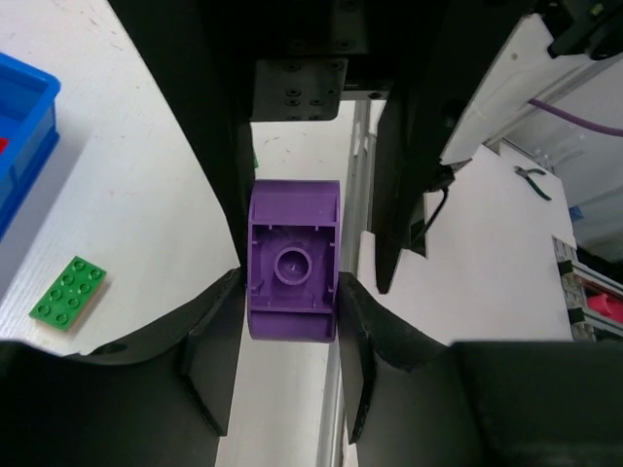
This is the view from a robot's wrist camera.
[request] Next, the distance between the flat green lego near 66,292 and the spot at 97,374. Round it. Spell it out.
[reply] thirty-five centimetres
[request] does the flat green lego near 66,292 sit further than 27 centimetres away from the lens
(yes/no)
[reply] yes
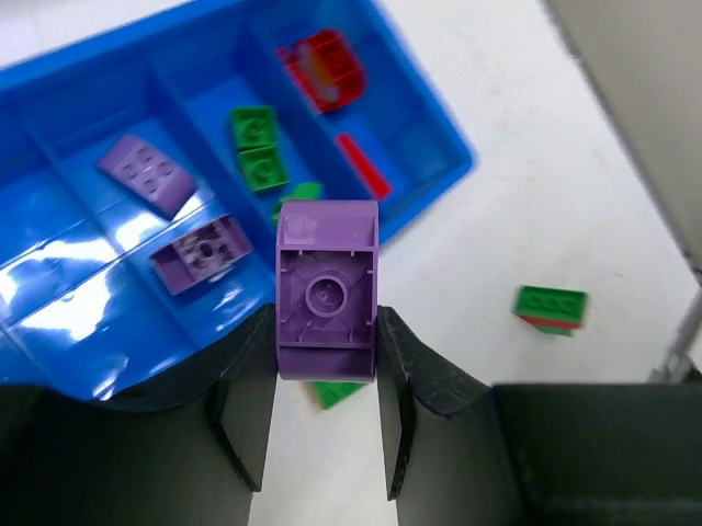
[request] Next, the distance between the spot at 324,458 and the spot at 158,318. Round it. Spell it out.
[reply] seventeen centimetres
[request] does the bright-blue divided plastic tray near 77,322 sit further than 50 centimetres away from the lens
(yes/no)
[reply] no
